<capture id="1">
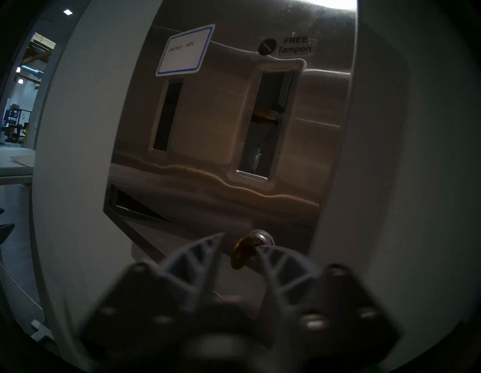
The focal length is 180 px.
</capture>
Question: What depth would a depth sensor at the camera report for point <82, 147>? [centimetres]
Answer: 32.7cm, roughly.

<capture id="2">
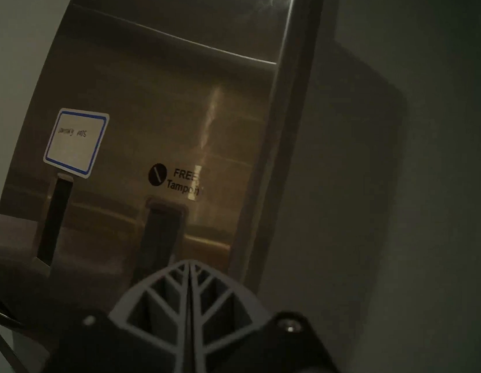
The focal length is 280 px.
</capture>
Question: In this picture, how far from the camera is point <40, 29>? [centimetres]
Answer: The depth is 31.2cm.

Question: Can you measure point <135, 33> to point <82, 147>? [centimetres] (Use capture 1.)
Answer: Close to 24.0cm.

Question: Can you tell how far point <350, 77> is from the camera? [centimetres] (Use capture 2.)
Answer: Looks like 39.2cm.

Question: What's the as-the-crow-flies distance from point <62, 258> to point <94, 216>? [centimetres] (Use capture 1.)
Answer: ~17.4cm

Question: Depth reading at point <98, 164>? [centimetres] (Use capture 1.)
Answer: Depth: 33.3cm.

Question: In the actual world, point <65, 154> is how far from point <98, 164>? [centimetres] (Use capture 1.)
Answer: Roughly 10.0cm.

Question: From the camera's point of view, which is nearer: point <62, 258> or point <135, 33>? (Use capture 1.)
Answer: Point <135, 33> is closer.

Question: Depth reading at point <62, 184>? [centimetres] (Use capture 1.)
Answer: Estimated at 34.5cm.

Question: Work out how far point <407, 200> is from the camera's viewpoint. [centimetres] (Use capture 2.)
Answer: It's about 38.0cm away.

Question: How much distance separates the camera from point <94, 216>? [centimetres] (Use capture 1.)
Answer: It's 34.1cm away.

